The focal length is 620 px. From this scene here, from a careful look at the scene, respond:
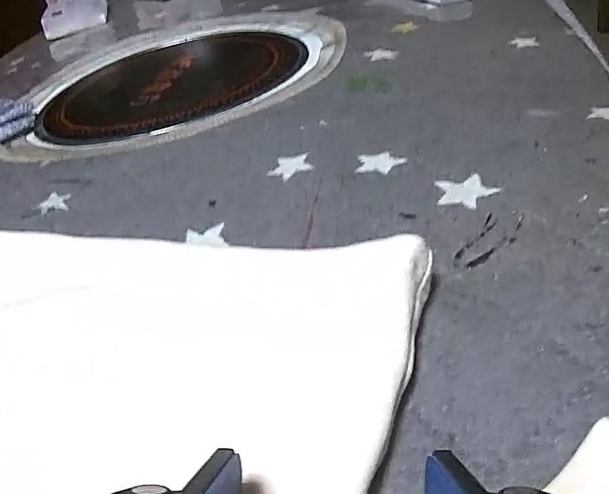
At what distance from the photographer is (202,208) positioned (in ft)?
1.007

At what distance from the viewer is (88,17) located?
73.6 cm

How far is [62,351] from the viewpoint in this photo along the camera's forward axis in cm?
22.7

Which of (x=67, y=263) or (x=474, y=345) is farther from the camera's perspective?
(x=67, y=263)

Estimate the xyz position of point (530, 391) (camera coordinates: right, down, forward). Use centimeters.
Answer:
(7.2, 4.5, 18.4)

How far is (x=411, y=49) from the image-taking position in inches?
17.99

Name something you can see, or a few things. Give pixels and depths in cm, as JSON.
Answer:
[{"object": "cream garment", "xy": [98, 353], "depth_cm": 22.2}, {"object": "table", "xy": [539, 277], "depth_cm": 22.7}]

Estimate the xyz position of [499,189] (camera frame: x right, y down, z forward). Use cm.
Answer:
(9.1, -2.8, 28.1)

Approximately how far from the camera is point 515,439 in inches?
6.72

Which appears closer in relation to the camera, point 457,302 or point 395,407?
point 395,407

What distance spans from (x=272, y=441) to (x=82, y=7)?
720 mm

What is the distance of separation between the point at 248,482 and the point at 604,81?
1.157 feet

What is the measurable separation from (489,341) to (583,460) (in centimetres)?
6.3

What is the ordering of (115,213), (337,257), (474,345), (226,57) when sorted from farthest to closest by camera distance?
(226,57), (115,213), (337,257), (474,345)

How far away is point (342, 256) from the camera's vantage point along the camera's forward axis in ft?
0.787

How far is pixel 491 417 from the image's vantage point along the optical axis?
17.9cm

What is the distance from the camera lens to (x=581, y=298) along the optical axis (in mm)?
214

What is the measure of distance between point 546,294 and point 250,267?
11.6 centimetres
